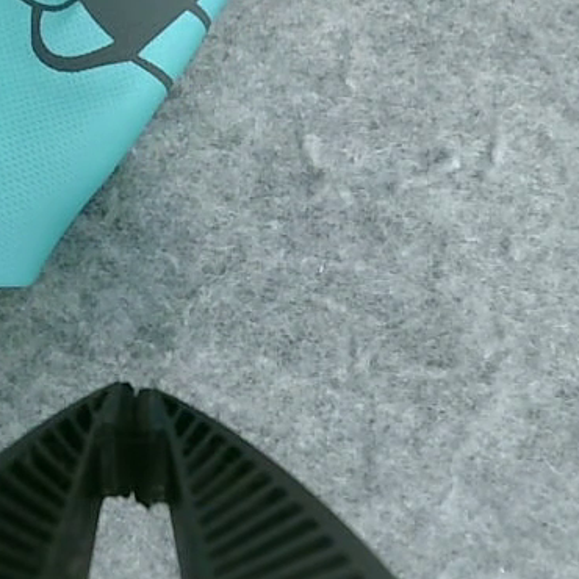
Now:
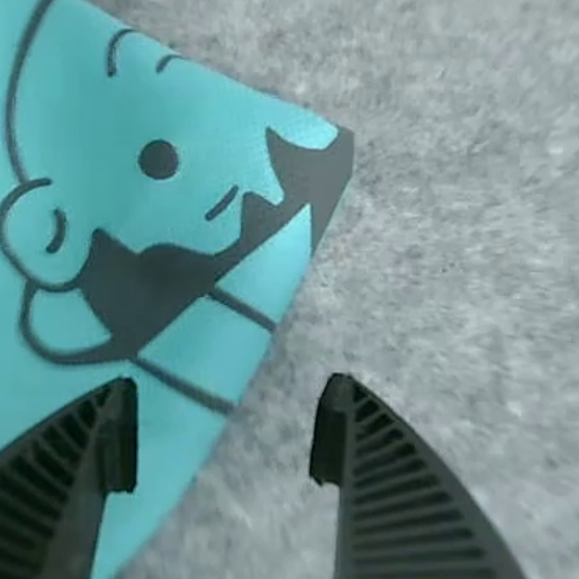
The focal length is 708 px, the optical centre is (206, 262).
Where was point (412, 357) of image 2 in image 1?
[278, 44]
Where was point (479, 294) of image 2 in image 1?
[336, 3]
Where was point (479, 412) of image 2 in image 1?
[324, 87]
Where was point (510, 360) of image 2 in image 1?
[354, 51]
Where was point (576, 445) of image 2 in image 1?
[394, 114]
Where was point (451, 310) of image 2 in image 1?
[313, 12]
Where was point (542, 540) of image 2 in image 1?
[358, 178]
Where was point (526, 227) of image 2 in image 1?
out of view
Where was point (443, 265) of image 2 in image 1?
out of view
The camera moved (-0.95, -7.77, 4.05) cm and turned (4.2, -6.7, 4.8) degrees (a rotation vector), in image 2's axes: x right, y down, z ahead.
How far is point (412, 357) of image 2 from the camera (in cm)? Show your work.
Match in image 1: (278, 44)
Lens distortion: small
With the camera's turn undone = (278, 44) rotated by (-4.2, 6.7, -4.8) degrees = (344, 88)
Parallax in y = 88 - 357 = -269 px
Pixels from centre = 88 - 262 = -174 px
Depth = (focal length × move down - pixels from centre × move ahead) / parallax = (708 × (-7.77) - (-174) × 4.05) / (-269) = (-5501.16 - (-704.7)) / (-269) = -4796.46 / (-269) = 17.8 cm
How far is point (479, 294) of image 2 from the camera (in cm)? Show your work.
Match in image 1: (336, 3)
Lens distortion: small
With the camera's turn undone = (336, 3) rotated by (-4.2, 6.7, -4.8) degrees = (399, 41)
Parallax in y = 41 - 294 = -253 px
Pixels from centre = 41 - 262 = -221 px
Depth = (focal length × move down - pixels from centre × move ahead) / parallax = (708 × (-7.77) - (-221) × 4.05) / (-253) = (-5501.16 - (-895.05)) / (-253) = -4606.11 / (-253) = 18.2 cm
